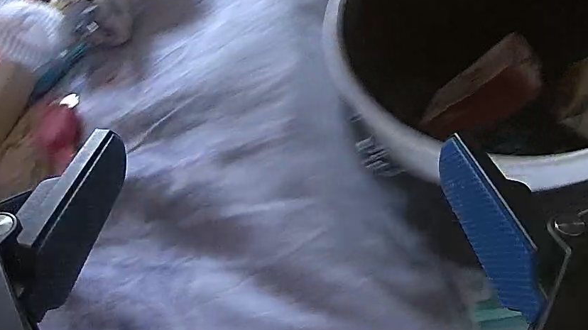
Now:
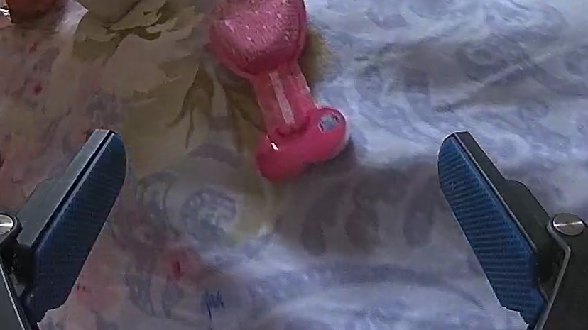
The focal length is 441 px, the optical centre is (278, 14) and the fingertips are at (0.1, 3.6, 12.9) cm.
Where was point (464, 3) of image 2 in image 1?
[149, 88]
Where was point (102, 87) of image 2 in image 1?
out of view
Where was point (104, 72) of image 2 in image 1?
out of view
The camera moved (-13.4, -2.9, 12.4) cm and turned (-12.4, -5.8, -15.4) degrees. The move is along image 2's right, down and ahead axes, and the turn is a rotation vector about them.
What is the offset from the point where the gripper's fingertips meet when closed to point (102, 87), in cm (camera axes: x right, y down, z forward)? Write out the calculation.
Match in image 1: out of view, so can't triangulate
Depth ≈ 20.9 cm
Right of the camera ≈ -9.0 cm
Down from the camera ≈ 3.7 cm
From the fingertips = (right, down, depth) − fingertips = (-9.0, 3.7, 20.9) − (0.1, 3.6, 12.9) = (-9.1, 0.1, 8.0) cm
Would closing now pinch that exact spot? no
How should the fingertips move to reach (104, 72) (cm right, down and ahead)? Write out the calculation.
Match in image 1: out of view, so can't triangulate
Depth ≈ 21.7 cm
Right of the camera ≈ -9.2 cm
Down from the camera ≈ 3.0 cm
From the fingertips = (right, down, depth) − fingertips = (-9.2, 3.0, 21.7) − (0.1, 3.6, 12.9) = (-9.3, -0.6, 8.8) cm
Would closing now pinch that exact spot? no
